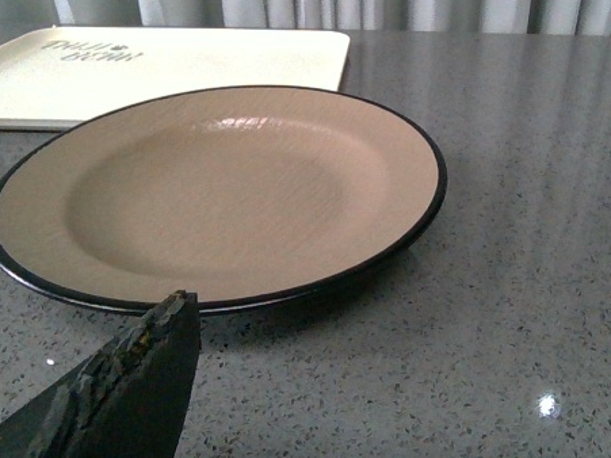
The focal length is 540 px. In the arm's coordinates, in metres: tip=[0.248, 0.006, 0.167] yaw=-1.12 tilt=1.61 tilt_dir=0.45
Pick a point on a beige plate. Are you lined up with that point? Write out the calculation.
Beige plate: at (216, 195)
Spot straight below the gripper: below the picture
Error right in the picture ≈ -0.096 m
Error up in the picture ≈ 0.196 m
Picture right, in the arm's axes = (cos(yaw), sin(yaw)) = (cos(-1.12), sin(-1.12)) = (0.436, -0.900)
Picture up, in the arm's axes = (-sin(yaw), cos(yaw)) = (0.900, 0.436)
Move = error right × picture right + error up × picture up = -0.096 × (0.436, -0.900) + 0.196 × (0.900, 0.436) = (0.135, 0.172) m
Goal = tip + move = (0.248, 0.006) + (0.135, 0.172) = (0.383, 0.178) m
Distance to move = √(0.135² + 0.172²) = 0.219 m
Lined up (within 0.02 m)? 0.219 ≥ 0.02, so no
